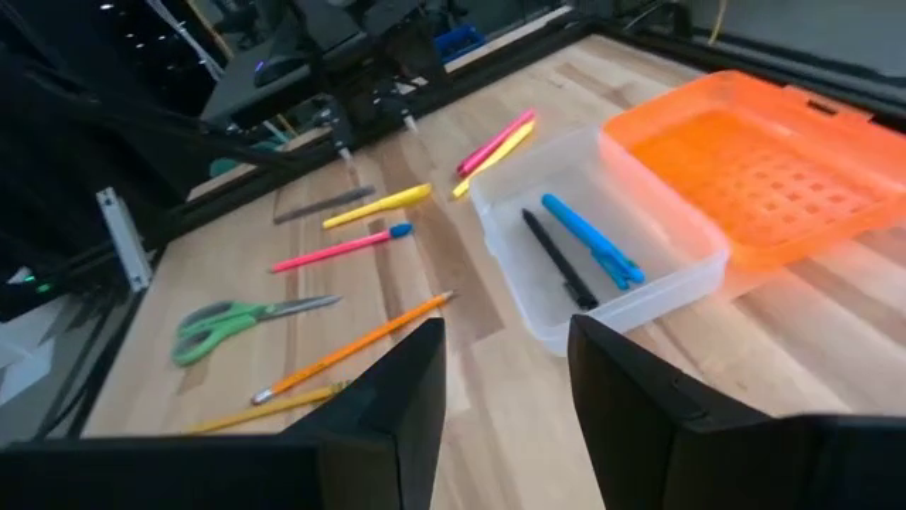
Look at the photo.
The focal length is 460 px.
Quick one, camera's view: which side of the black pen at (576, 289) is closer to the gripper, left or right?
Answer: left
Would at least one of these be false in the camera view: 'the blue pen at (620, 268) is left of the gripper', 'the gripper is right of the blue pen at (620, 268)'?
Answer: yes
